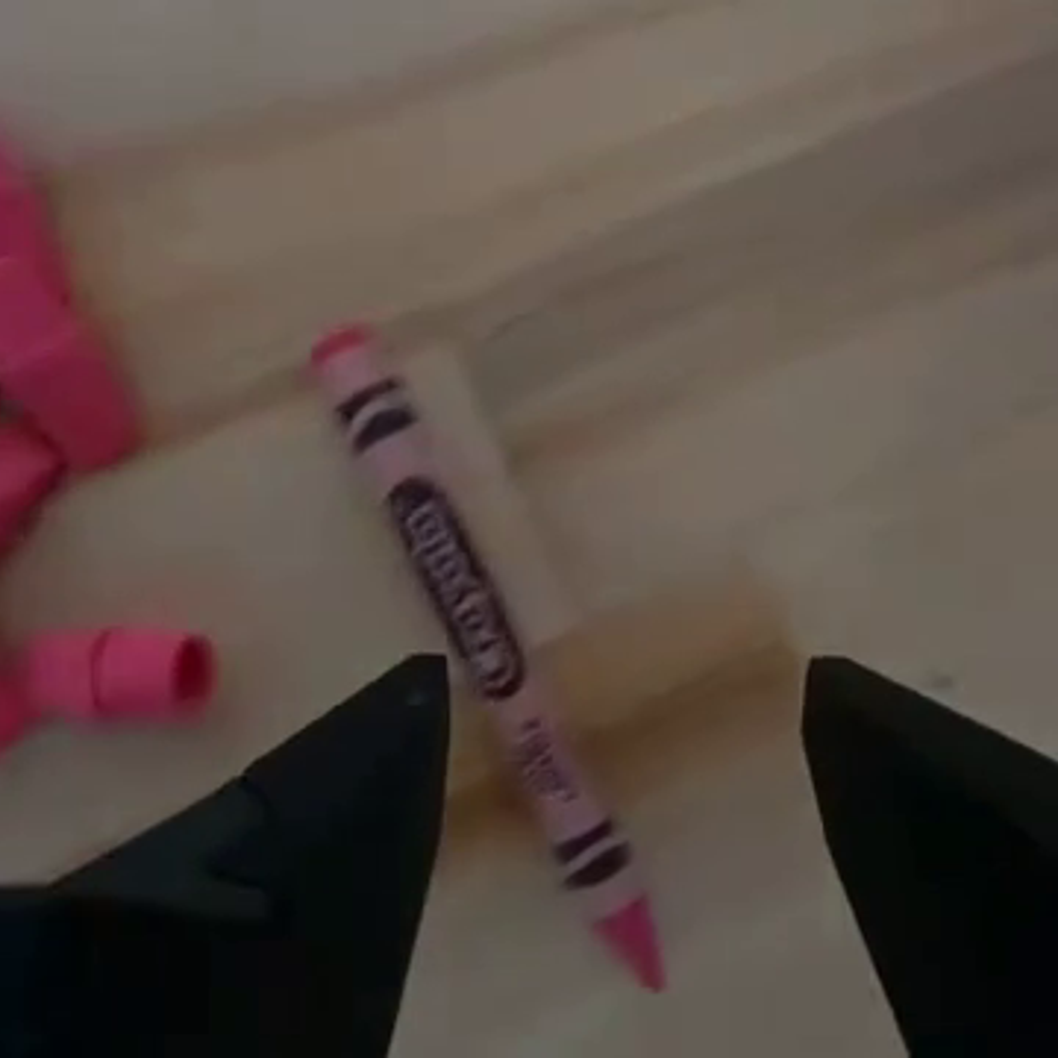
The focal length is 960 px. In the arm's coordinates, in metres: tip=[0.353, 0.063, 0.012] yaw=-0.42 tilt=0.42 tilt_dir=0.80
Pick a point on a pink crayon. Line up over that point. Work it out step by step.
Pink crayon: at (477, 601)
Where the gripper would land: (603, 686)
Error right in the picture ≈ -0.017 m
Error up in the picture ≈ 0.011 m
Picture right, in the arm's axes = (cos(yaw), sin(yaw)) = (cos(-0.42), sin(-0.42)) = (0.913, -0.408)
Picture up, in the arm's axes = (-sin(yaw), cos(yaw)) = (0.408, 0.913)
Move = error right · picture right + error up · picture up = -0.017 · (0.913, -0.408) + 0.011 · (0.408, 0.913) = (-0.011, 0.017) m
Target = tip + move = (0.353, 0.063) + (-0.011, 0.017) = (0.342, 0.080) m
Distance to move = √((-0.011)² + 0.017²) = 0.02025 m
Lined up before moving (within 0.02 m)? 0.02025 ≥ 0.02, so no
